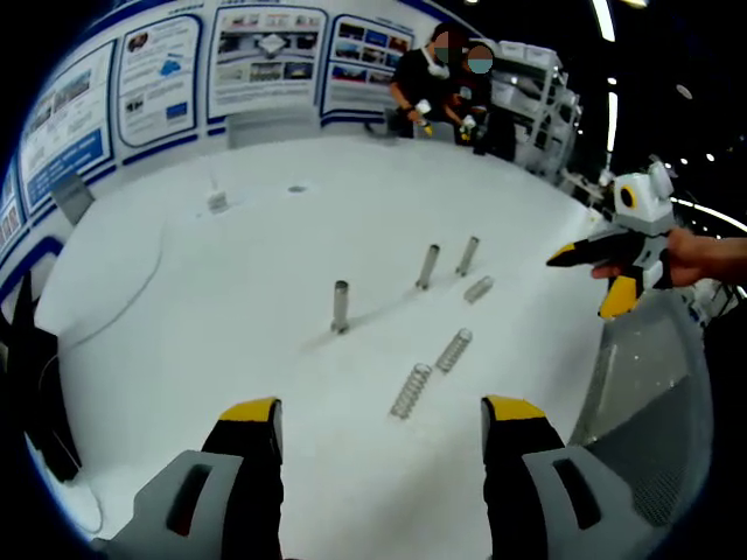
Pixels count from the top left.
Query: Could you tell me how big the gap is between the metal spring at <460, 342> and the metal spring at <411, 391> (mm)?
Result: 10
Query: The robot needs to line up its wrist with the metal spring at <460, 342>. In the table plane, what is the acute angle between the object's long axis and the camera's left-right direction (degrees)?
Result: 48
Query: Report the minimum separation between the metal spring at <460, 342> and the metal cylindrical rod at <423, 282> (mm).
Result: 73
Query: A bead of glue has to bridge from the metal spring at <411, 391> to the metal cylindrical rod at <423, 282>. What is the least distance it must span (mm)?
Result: 109
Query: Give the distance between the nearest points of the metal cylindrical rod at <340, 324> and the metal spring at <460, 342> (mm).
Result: 88
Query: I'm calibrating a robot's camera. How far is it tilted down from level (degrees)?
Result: 41
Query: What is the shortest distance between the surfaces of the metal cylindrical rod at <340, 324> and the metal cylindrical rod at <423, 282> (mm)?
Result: 105
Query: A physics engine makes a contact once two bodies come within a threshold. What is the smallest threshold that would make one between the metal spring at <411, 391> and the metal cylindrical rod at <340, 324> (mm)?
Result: 70
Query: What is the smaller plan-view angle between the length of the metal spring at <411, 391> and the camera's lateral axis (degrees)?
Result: 61
